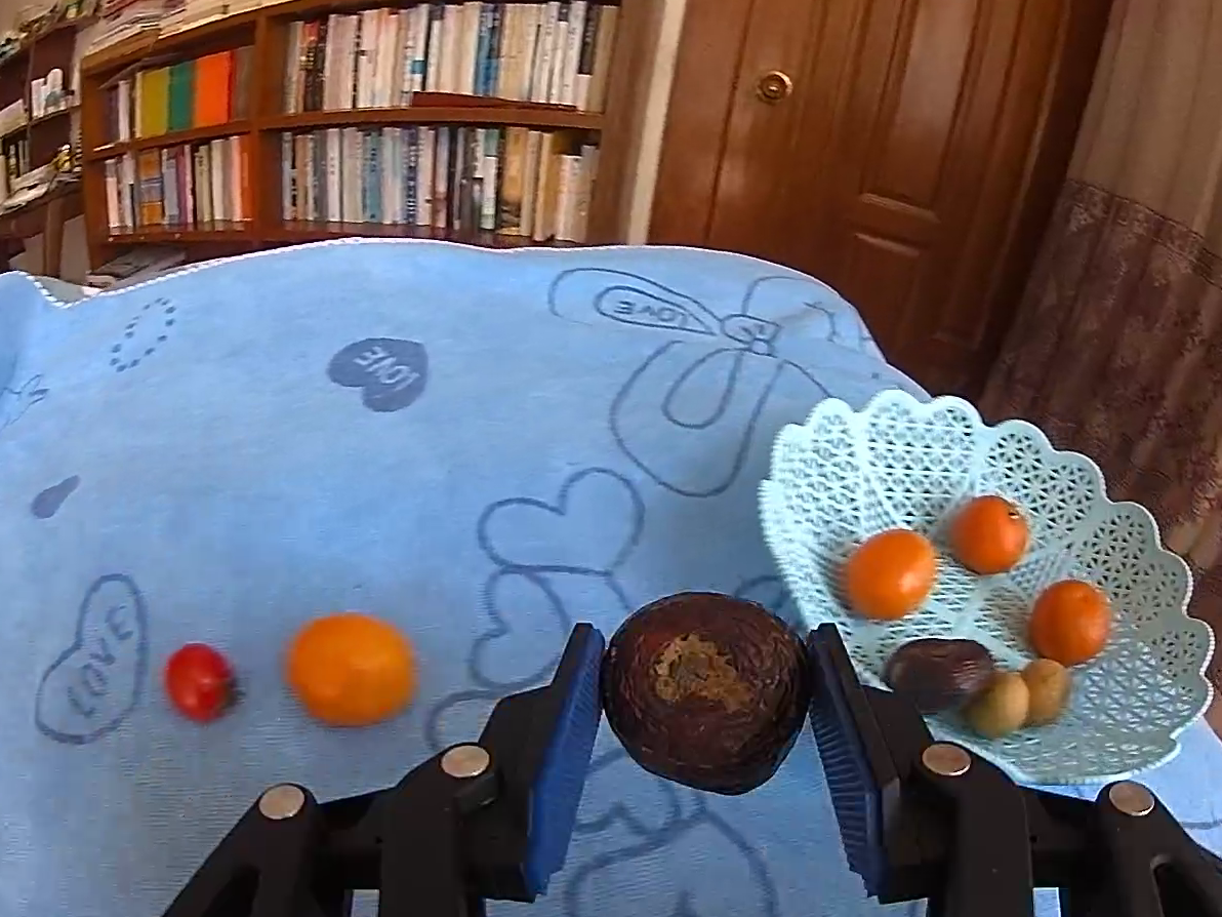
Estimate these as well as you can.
Edge to edge, the dark brown fruit seen at column 704, row 675 spans four centimetres.
Comparing the orange seen at column 351, row 666 with the pale blue lattice basket seen at column 852, row 476, the object at greater depth is the pale blue lattice basket.
In terms of distance to the camera, between the dark brown fruit seen at column 704, row 675 and the bookshelf seen at column 259, row 36 the larger belongs to the bookshelf.
